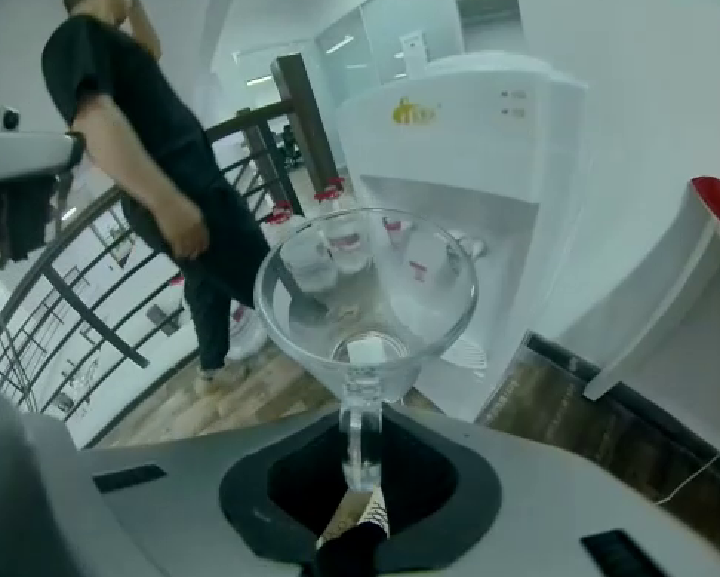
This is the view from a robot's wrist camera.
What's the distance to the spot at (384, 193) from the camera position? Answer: About 30.5 centimeters from the camera.
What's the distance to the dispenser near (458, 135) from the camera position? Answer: About 16.3 centimeters from the camera.
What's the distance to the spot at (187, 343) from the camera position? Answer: About 125.0 centimeters from the camera.
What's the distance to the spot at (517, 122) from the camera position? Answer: About 11.9 centimeters from the camera.
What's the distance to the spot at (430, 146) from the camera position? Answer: About 19.0 centimeters from the camera.
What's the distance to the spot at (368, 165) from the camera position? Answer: About 27.9 centimeters from the camera.
